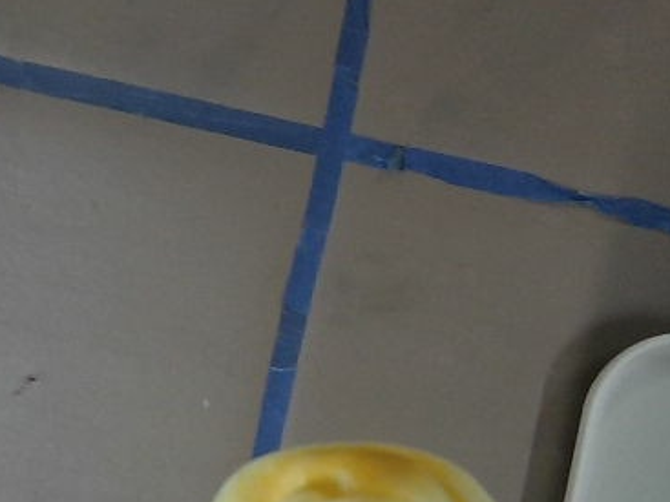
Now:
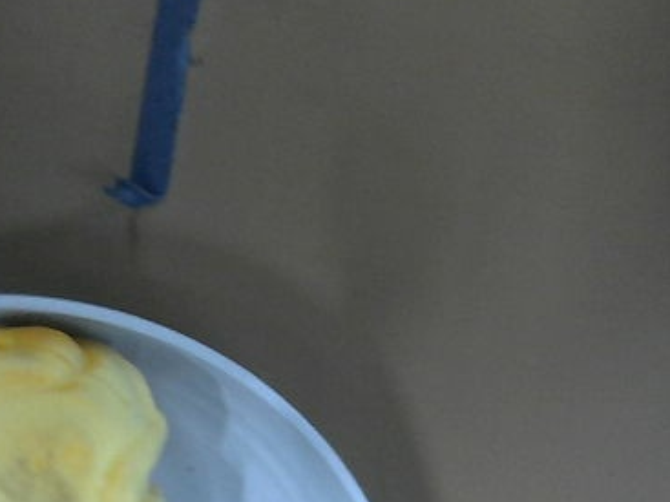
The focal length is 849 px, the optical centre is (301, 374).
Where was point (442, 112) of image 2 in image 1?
out of view
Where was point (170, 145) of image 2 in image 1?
out of view
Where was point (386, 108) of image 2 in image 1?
out of view
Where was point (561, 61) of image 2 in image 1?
out of view
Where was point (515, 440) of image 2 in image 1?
out of view
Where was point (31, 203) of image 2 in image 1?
out of view
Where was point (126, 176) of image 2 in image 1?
out of view
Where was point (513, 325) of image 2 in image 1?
out of view
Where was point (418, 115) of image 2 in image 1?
out of view
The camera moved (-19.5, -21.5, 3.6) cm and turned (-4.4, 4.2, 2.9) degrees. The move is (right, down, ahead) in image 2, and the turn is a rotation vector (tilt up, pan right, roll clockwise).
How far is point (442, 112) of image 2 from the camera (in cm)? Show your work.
Match in image 1: out of view, so can't triangulate
Estimated depth ≈ 21.6 cm
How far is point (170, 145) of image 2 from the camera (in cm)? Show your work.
Match in image 1: out of view, so can't triangulate
Estimated depth ≈ 21.5 cm
